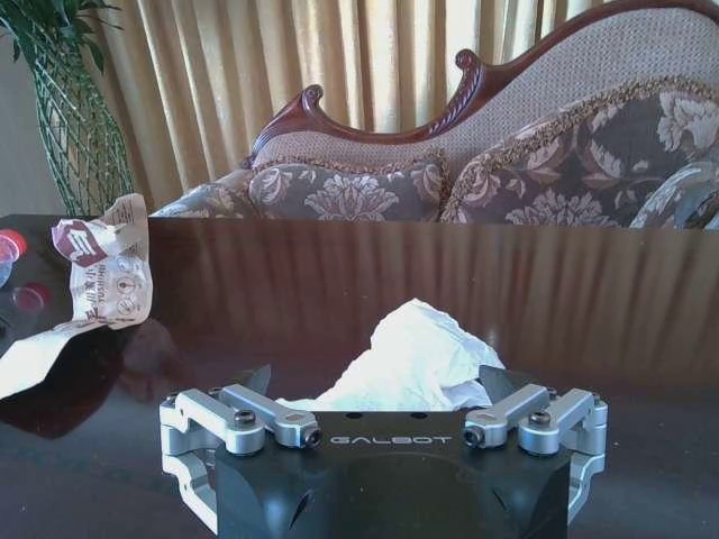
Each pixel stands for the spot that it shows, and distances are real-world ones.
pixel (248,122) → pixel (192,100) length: 0.32 m
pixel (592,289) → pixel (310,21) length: 2.09 m
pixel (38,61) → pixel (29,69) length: 0.05 m
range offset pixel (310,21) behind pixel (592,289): 1.68 m
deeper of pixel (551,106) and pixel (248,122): Pixel (248,122)
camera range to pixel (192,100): 2.33 m
